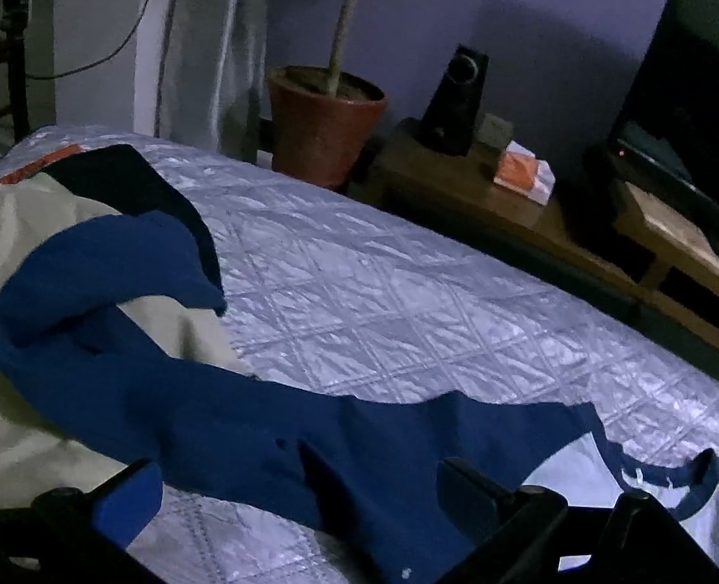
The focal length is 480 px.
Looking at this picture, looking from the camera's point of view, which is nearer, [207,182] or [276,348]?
[276,348]

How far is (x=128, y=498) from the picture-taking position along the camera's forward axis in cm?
9.8

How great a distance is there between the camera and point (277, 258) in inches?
15.63

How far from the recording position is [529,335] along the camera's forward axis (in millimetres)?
410

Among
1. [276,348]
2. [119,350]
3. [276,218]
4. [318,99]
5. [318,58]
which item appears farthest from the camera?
[318,58]

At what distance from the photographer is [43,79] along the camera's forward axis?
0.962 metres

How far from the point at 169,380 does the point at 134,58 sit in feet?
3.149

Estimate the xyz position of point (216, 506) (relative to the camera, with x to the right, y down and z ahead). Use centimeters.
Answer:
(-7.5, 11.4, 22.9)

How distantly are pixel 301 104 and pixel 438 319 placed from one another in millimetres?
643

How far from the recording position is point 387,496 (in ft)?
0.828

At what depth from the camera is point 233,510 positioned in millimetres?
230

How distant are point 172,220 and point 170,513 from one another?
0.187 metres

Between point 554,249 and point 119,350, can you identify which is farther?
point 554,249

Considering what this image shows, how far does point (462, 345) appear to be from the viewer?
378 mm

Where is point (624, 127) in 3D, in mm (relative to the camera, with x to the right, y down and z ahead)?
(577, -367, 873)

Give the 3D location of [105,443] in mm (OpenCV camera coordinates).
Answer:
(-124, 73, 202)

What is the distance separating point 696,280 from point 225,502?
1.006 meters

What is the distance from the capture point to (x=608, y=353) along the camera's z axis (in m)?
0.430

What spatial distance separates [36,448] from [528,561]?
24.2 cm

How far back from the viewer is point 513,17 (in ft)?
3.469

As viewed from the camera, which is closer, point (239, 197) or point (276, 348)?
point (276, 348)

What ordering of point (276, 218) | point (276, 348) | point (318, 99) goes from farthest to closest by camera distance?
point (318, 99) > point (276, 218) > point (276, 348)
